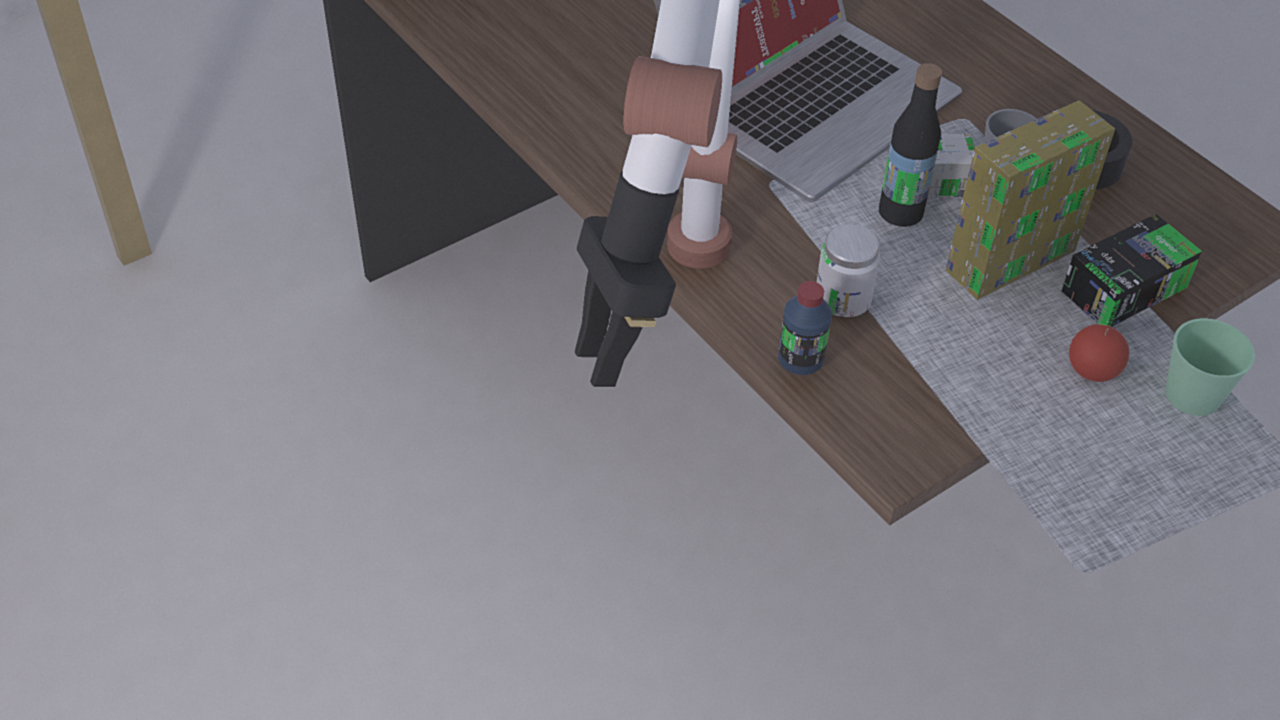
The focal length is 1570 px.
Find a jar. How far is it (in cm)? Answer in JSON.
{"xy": [849, 269], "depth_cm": 188.1}
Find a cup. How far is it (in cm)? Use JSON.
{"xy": [1210, 356], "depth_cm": 186.8}
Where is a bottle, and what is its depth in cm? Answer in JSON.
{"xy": [912, 153], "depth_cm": 196.1}
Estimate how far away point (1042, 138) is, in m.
1.86
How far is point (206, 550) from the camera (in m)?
2.57
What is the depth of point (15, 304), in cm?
292.1
